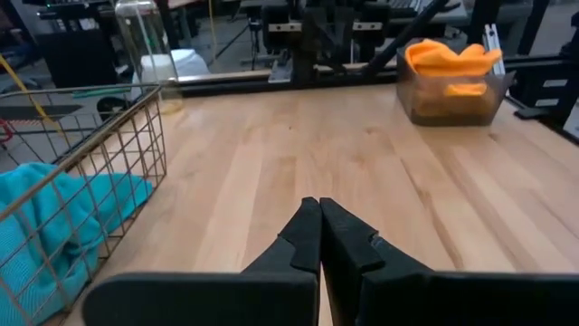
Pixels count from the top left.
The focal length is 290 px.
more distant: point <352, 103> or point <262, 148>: point <352, 103>
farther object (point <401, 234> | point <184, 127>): point <184, 127>
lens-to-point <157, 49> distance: 554 mm
